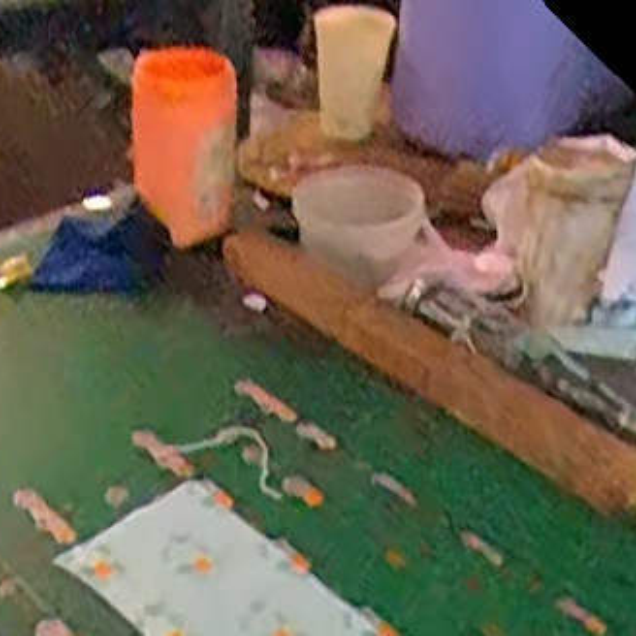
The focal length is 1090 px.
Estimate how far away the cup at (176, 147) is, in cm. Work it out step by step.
Opposite edges: (185, 46), (181, 248)
Actual size ≈ 19.2 cm
Size in the image = √((185 − 181)² + (248 − 46)²) = 202 px
Depth = focal length × actual size / size in the image = 1090 × 19.2 / 202 = 103.6 cm
